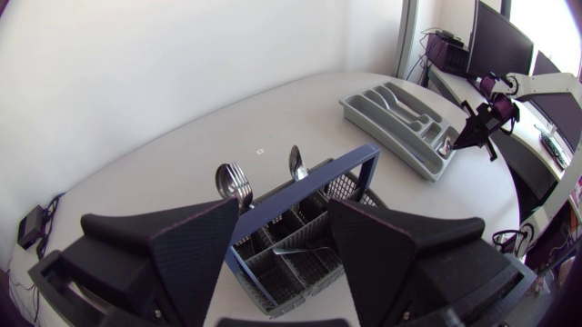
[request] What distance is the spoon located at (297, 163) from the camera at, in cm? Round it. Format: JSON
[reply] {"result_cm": 28}
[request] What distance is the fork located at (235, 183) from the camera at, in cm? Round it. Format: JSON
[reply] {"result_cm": 26}
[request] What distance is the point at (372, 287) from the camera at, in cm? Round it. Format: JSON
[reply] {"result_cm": 6}
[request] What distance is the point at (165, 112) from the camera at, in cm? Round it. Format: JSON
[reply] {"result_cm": 59}
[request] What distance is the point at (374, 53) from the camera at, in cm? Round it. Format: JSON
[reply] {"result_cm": 101}
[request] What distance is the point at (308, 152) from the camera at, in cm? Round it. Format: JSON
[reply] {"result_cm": 52}
